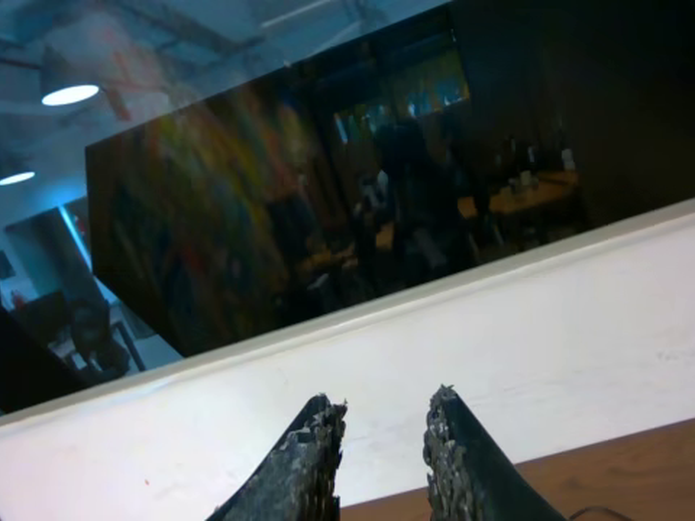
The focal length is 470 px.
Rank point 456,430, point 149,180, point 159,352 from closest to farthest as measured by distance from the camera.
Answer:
point 456,430, point 149,180, point 159,352

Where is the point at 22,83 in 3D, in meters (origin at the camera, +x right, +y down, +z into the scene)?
(-0.566, -0.310, 0.842)

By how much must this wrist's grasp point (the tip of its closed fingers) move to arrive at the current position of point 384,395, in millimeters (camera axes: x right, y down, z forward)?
(64, 214, 765)

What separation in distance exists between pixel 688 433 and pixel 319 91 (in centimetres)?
86.7

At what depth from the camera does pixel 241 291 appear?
916 mm

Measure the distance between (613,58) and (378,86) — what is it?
39.7cm

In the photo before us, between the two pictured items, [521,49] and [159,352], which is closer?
[521,49]

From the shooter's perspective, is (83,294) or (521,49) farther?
(83,294)

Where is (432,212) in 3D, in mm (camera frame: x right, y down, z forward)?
(157, -89, 860)

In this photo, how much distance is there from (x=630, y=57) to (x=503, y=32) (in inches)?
8.48

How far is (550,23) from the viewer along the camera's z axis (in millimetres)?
764

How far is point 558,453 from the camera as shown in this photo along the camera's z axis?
83.8cm

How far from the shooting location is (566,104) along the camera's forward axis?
78.9 cm

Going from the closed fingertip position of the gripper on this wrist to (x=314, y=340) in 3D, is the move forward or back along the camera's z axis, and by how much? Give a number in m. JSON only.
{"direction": "forward", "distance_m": 0.758}

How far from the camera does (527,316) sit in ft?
2.61

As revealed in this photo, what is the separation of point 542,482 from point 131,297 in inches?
32.61

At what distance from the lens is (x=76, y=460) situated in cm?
97.4

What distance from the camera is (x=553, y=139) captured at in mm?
806

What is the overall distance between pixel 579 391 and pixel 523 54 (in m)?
0.60

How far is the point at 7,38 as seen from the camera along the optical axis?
0.82 meters

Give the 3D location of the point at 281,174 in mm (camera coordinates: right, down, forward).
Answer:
(-119, -157, 866)

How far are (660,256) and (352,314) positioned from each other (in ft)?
1.75

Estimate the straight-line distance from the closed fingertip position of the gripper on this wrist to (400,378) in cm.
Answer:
78.1

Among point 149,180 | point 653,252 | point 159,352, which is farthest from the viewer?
point 159,352

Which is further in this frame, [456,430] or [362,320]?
[362,320]

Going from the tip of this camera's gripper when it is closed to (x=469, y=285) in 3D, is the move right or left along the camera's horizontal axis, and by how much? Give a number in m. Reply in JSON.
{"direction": "right", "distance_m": 0.207}

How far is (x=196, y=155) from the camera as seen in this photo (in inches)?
34.03
